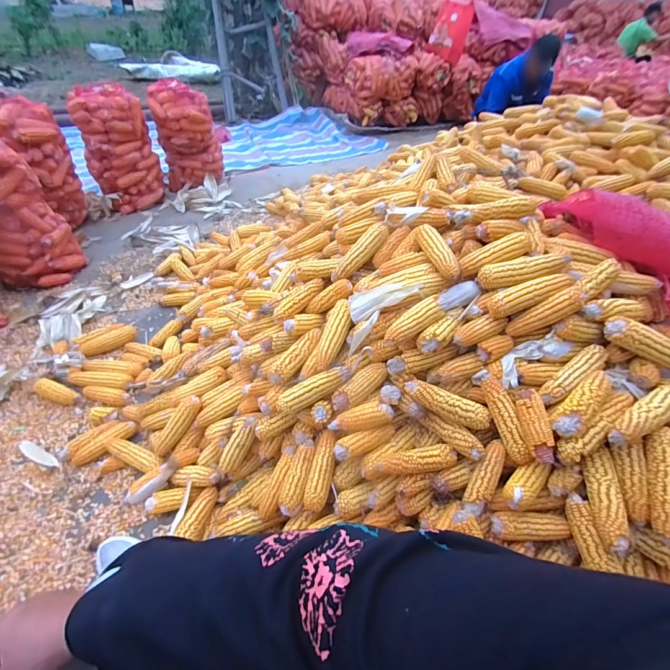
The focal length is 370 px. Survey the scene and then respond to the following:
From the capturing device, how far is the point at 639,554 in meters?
0.570

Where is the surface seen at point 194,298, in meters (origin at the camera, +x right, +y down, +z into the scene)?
(-0.421, -0.109, 1.101)

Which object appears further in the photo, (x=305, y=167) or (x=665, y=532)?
(x=305, y=167)

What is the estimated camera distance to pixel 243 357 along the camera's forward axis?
810 millimetres

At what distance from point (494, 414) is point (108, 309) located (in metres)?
1.018

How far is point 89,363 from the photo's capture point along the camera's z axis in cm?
90.0

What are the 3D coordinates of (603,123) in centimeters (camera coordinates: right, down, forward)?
(85.0, -67.1, 116.5)

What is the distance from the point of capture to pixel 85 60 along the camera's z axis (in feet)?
5.521

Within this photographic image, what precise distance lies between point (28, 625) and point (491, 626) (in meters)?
0.382

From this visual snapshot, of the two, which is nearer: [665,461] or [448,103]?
[665,461]

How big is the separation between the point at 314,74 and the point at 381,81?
0.373 meters

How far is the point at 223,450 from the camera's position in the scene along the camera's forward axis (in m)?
0.778

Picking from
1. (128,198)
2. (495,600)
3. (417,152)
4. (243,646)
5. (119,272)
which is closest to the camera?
(495,600)

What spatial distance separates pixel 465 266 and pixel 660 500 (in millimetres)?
467

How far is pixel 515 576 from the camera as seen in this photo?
22.8 centimetres

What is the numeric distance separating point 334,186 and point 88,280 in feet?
3.021

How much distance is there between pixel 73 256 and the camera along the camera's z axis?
1046 mm

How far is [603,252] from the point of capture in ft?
2.342

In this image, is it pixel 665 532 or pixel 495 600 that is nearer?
pixel 495 600

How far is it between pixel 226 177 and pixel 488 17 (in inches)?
65.30

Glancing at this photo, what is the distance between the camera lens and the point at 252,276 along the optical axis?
1.096m

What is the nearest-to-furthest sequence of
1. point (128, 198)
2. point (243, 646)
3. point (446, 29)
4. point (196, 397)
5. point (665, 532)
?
point (243, 646) < point (665, 532) < point (196, 397) < point (128, 198) < point (446, 29)

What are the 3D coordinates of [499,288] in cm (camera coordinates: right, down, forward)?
(31.3, -8.8, 70.1)
